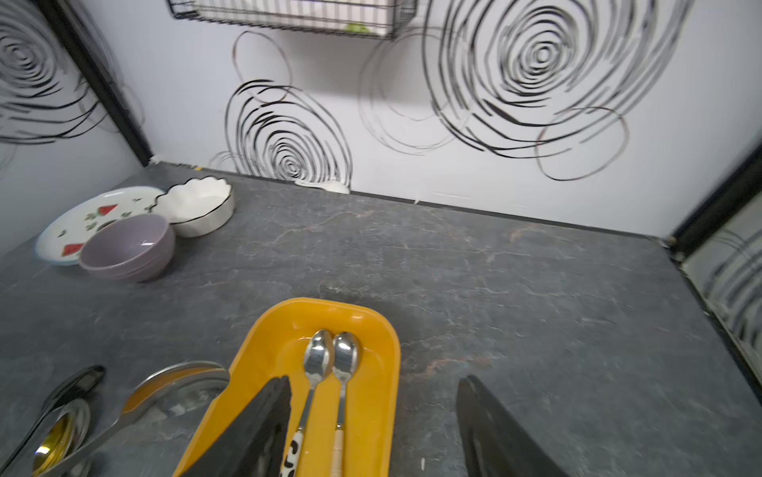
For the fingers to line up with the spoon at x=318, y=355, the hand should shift 6.6 cm to the left.
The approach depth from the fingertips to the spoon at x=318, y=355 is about 15.9 cm.
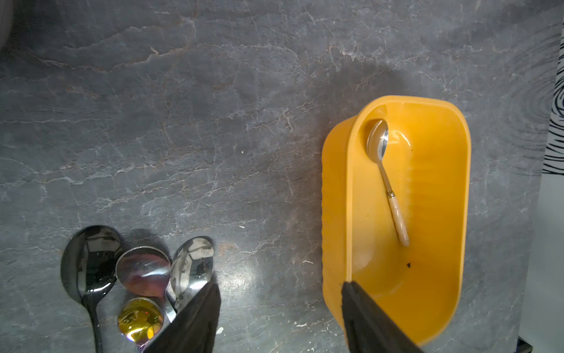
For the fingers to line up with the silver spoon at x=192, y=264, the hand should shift 8.5 cm to the left.
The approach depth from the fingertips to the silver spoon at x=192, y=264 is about 7.4 cm.
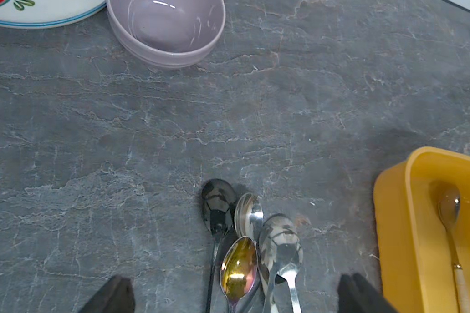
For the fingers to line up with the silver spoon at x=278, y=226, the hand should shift 4.6 cm to the right.
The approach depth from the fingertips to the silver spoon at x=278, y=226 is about 17.3 cm.
